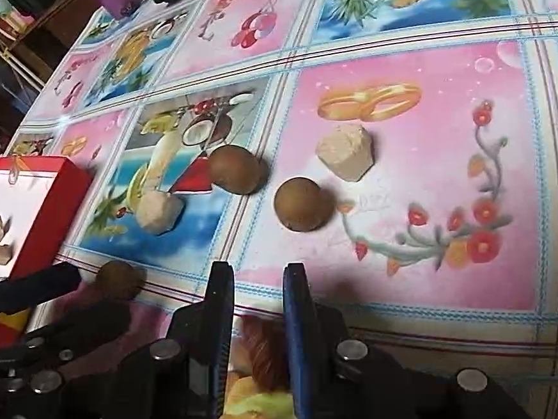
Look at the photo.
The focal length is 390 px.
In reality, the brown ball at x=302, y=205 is 2 centimetres wide.
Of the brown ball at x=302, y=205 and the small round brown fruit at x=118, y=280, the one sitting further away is the small round brown fruit.
